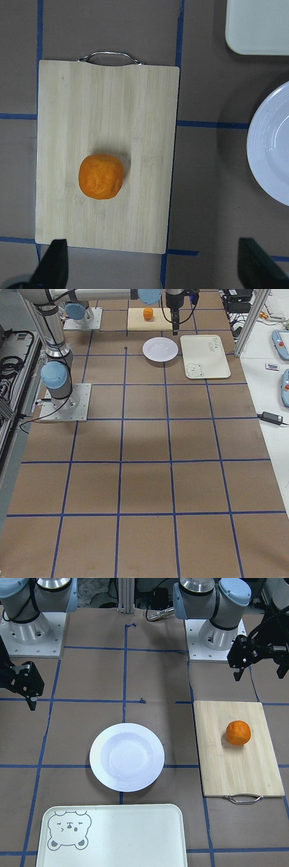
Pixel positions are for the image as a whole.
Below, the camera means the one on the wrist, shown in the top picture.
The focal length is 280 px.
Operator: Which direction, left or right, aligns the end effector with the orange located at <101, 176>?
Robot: That's left.
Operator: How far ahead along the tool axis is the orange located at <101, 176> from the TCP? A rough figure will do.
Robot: That'd be 27 cm.
